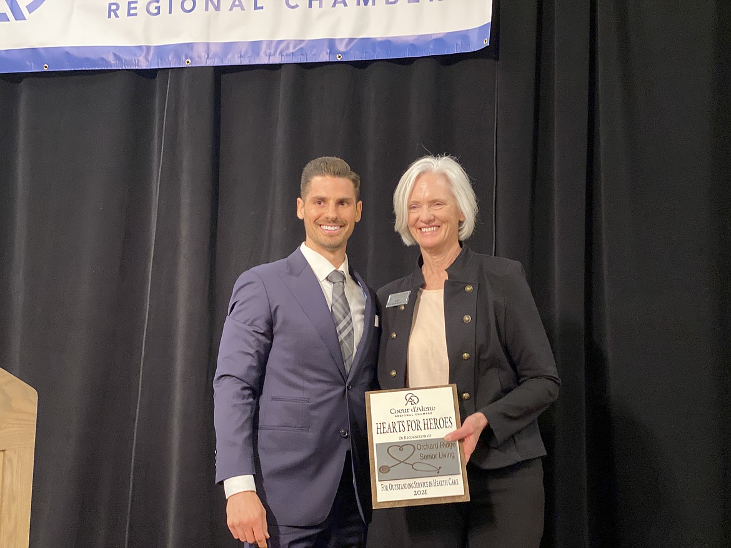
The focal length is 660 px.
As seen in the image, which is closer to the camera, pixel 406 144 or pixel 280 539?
pixel 280 539

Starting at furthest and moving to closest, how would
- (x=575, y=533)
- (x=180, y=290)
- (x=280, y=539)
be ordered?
(x=180, y=290), (x=575, y=533), (x=280, y=539)

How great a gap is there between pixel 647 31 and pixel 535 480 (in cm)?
181

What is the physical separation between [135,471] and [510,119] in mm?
2110

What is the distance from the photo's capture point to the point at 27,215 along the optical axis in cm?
305

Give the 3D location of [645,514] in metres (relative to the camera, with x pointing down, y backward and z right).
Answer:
(0.87, -2.39, 1.01)

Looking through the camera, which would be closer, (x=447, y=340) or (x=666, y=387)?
(x=447, y=340)

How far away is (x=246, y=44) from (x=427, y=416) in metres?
1.87

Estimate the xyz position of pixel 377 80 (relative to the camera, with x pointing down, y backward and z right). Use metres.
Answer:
(-0.81, -2.80, 0.05)

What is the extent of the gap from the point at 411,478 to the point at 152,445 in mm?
1489

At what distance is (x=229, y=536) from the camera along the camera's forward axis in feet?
8.86

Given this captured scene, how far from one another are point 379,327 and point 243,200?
1.11 meters

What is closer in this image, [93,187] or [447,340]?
[447,340]

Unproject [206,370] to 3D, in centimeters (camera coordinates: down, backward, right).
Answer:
(41, -278, -67)

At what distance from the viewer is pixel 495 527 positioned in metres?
1.79

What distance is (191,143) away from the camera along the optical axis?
2.88m

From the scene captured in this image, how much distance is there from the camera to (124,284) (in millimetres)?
2980

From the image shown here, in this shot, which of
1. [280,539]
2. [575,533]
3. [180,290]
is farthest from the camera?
[180,290]

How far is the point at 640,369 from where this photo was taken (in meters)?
2.46

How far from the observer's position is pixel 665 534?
2369mm

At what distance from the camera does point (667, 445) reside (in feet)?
7.89

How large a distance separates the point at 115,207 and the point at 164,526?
4.59 ft

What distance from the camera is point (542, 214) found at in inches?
105
